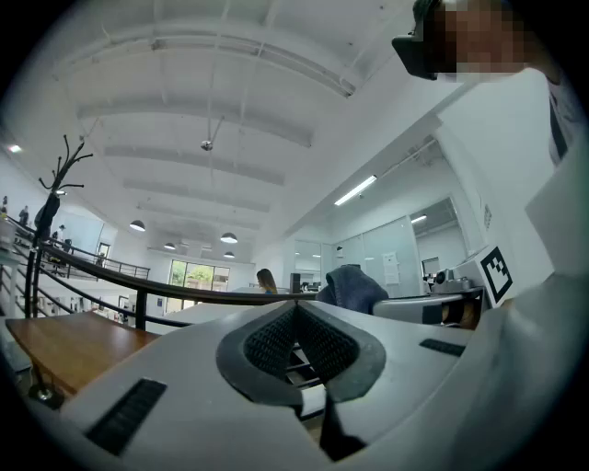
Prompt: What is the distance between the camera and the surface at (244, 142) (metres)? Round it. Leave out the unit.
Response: 2.98

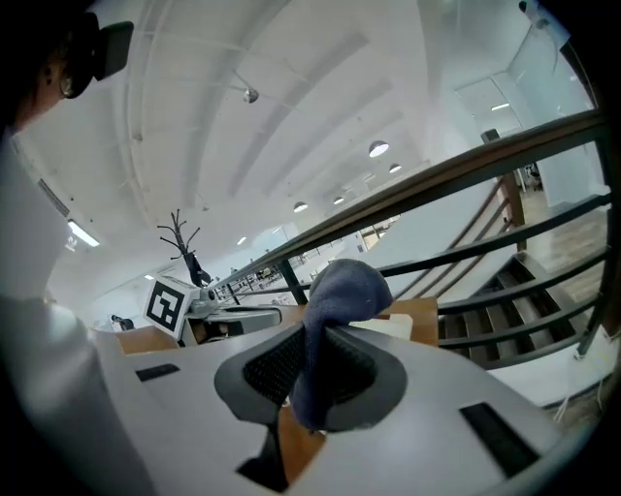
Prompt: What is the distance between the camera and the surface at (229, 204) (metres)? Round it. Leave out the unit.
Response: 4.86

